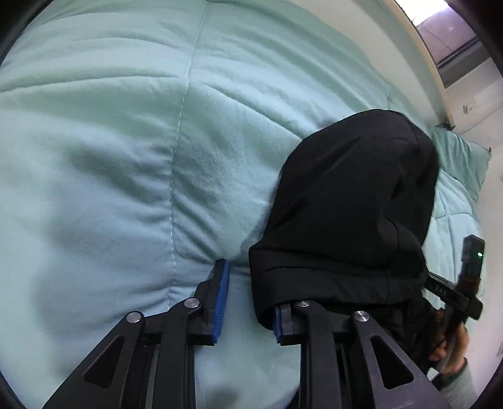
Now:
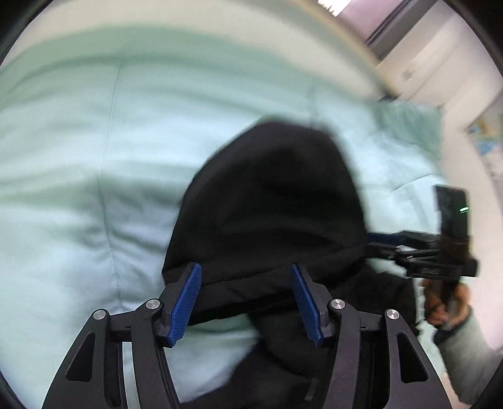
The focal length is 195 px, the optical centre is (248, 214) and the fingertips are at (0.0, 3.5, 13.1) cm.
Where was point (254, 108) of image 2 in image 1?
[347, 93]
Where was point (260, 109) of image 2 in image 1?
[351, 97]
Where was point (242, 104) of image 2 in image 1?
[336, 86]
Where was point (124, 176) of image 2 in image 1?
[225, 103]
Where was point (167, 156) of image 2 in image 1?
[274, 103]
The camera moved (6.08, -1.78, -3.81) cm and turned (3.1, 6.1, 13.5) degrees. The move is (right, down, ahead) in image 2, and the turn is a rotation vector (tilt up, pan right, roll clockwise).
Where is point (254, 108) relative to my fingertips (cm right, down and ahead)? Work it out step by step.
Match in image 1: (347, 93)
Lens distortion: too large to triangulate
Depth by eye ≈ 25.8 cm
Right of the camera ≈ 0.9 cm
Down from the camera ≈ -15.7 cm
From the fingertips = (right, down, depth) − fingertips = (0.9, -15.7, 25.8) − (0.0, 3.5, 13.1) = (0.9, -19.2, 12.7) cm
Between the fingers? no
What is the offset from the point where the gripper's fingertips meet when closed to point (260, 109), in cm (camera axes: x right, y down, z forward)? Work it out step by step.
Match in image 1: (351, 97)
Lens distortion: too large to triangulate
Depth by eye ≈ 26.3 cm
Right of the camera ≈ 1.8 cm
Down from the camera ≈ -15.8 cm
From the fingertips = (right, down, depth) − fingertips = (1.8, -15.8, 26.3) − (0.0, 3.5, 13.1) = (1.8, -19.3, 13.2) cm
Between the fingers? no
